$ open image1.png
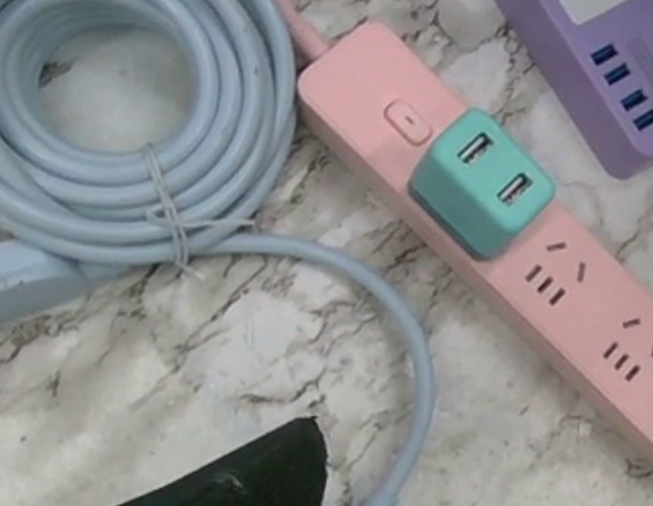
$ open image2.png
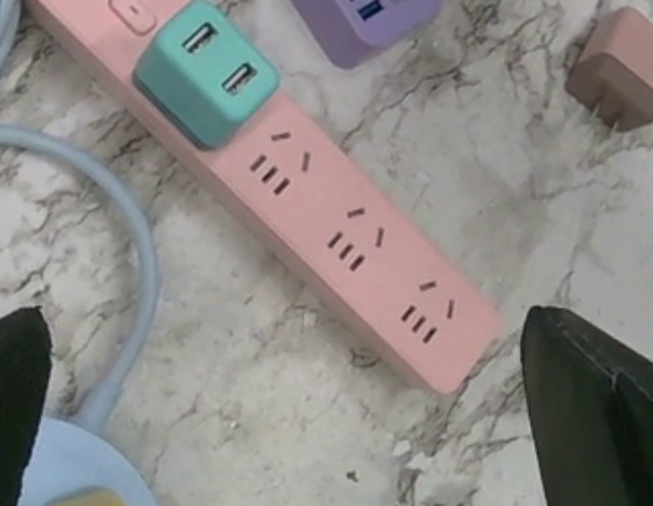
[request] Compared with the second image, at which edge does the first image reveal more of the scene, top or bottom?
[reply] top
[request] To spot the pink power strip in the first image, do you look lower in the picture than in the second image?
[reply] yes
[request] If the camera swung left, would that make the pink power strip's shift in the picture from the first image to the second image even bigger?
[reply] no
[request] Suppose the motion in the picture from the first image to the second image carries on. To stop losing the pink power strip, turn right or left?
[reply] left
